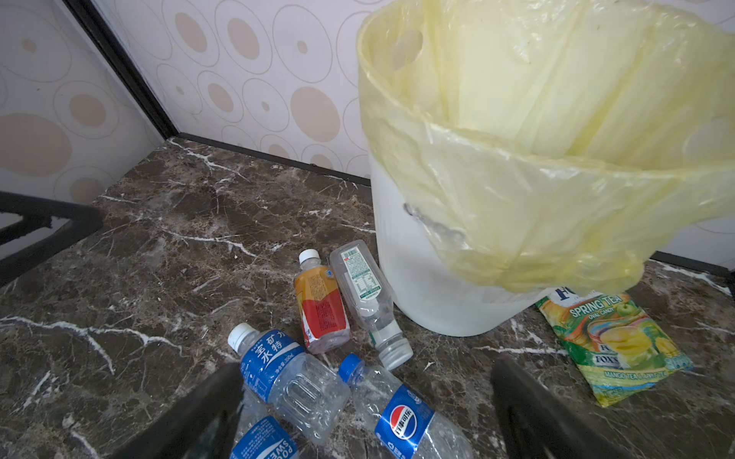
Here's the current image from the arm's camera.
To place the white-green label at [366, 284] at the white cap at [238, 333], which direction across the image would it travel, left or right?

left

Say whether the white cap at [238, 333] appears up or down from the blue label at [407, 416] in the image.

up

In the image, does the blue label at [407, 416] appear up or down from the white-green label at [366, 284]?

down

Which horizontal side of the robot's hand does the blue label at [407, 416] occupy in the photo?

right

